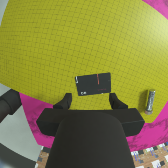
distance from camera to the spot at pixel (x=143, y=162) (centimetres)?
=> roughly 35.4 cm
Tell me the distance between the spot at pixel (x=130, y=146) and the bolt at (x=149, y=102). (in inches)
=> roughly 12.2 in
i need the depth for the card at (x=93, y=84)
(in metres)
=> roughly 0.217 m
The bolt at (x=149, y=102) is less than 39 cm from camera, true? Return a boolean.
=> true
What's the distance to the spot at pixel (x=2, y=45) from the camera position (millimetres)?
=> roughly 184 mm
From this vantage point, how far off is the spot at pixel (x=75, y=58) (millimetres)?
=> roughly 196 mm
